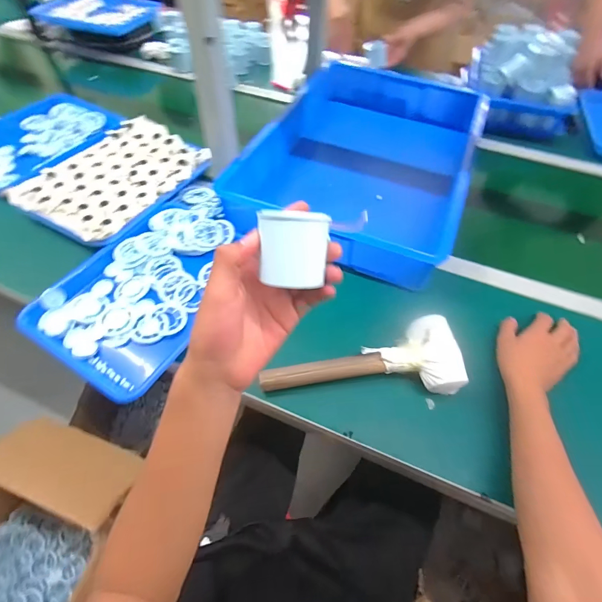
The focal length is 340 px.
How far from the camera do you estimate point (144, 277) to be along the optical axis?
0.585 metres

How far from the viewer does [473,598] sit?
2.991ft

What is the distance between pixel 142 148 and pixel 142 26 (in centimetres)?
71.2

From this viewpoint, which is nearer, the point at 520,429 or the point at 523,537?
the point at 523,537

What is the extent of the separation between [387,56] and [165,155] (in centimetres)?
72.5

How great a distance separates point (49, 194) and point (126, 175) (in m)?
0.143

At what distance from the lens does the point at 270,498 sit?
0.602 metres

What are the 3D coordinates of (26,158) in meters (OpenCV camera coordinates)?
(-0.626, -0.324, 0.785)

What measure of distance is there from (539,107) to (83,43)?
4.640 feet

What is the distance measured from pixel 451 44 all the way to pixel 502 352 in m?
1.361

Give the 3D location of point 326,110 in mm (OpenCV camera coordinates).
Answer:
(67, -507, 918)

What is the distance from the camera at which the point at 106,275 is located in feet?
1.955

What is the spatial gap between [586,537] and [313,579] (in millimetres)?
342

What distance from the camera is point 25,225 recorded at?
74.9cm

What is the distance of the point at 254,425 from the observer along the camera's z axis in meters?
0.635

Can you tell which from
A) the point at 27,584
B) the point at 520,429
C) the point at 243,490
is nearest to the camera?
the point at 520,429

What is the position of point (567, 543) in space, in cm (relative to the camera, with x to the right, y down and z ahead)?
(25.4, 23.1, 32.9)

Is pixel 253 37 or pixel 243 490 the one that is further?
pixel 253 37

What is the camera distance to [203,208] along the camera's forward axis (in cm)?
68.4

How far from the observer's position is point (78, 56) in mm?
1196

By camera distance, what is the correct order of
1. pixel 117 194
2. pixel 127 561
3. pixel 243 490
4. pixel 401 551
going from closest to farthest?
pixel 127 561, pixel 401 551, pixel 243 490, pixel 117 194

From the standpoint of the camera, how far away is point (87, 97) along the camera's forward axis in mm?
1318

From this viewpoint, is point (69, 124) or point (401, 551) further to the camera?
point (69, 124)
